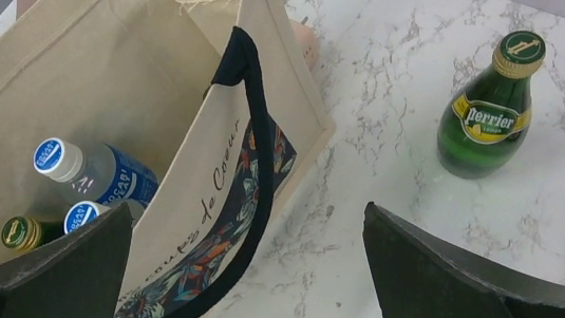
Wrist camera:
Give the along-axis distance from the fingertip plane to the bag located at (113,57). Measure in cm.

21.7 cm

How far sideways must you move the gripper to be aligned with the bag located at (113,57)? Measure in cm.

11.5 cm to the left

Still short of the Perrier bottle located at (484,124) after the jaws advance 27 cm straight ahead? Return a boolean.

False

How much do the fingers need to go left or right to get in line with the Perrier bottle located at (484,124)? Measure in cm.

18.1 cm to the right

